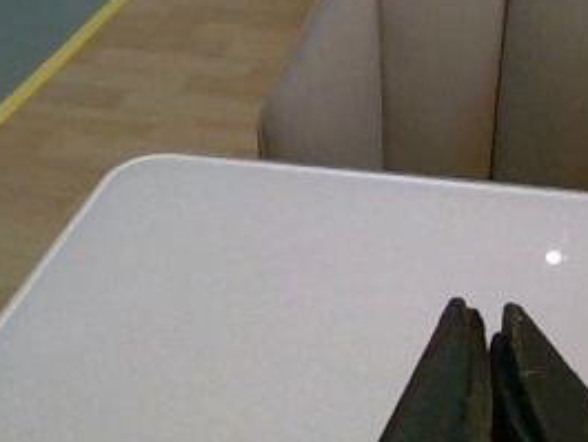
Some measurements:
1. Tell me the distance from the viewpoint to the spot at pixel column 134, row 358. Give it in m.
0.638 m
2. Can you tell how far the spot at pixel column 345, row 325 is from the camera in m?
0.656 m
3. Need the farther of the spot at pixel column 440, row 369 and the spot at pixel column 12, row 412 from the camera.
The spot at pixel column 12, row 412
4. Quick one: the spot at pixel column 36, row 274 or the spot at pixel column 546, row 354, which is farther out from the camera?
The spot at pixel column 36, row 274
